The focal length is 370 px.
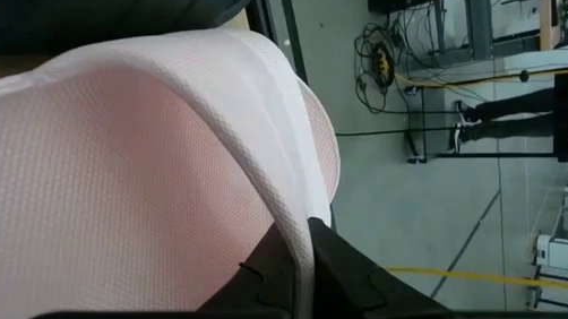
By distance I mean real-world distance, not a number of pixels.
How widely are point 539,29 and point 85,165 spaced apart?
104.23 inches

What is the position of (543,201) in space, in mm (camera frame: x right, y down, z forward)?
(3855, 637, 5634)

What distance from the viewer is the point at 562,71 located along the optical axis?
2101 mm

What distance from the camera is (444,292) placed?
3.403 meters

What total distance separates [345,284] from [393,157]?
8.583 ft

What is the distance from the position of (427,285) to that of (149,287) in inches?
132.76

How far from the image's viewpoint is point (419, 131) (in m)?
2.691

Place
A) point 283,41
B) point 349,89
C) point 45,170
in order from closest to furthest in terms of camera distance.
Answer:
point 45,170 → point 283,41 → point 349,89

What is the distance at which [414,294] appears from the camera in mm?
64

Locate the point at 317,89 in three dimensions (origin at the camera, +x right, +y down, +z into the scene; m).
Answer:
(0.169, -0.360, 1.930)

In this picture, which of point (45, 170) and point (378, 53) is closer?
point (45, 170)

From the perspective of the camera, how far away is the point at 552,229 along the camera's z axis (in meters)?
5.574

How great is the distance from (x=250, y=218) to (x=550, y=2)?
2.496 meters

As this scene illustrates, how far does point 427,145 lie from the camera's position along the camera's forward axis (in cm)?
274.2

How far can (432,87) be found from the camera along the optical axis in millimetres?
2593

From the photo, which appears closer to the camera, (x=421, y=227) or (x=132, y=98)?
(x=132, y=98)

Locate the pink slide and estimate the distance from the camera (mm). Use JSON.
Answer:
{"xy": [292, 233], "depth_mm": 82}

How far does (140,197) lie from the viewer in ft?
0.418
